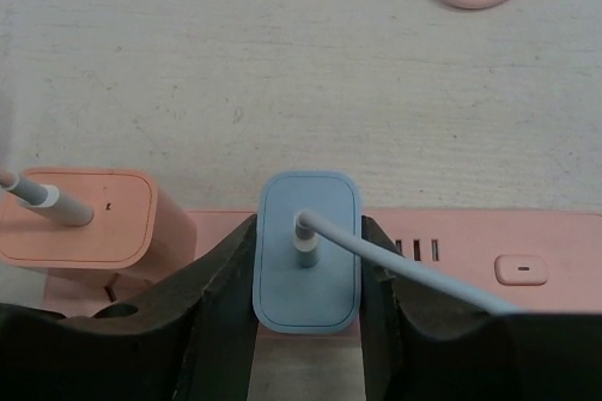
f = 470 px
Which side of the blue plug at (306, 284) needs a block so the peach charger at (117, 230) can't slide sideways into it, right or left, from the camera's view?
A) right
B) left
B

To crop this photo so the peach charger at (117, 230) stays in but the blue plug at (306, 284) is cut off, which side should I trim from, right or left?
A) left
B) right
B

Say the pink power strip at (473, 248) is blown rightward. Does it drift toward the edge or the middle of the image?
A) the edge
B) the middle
A

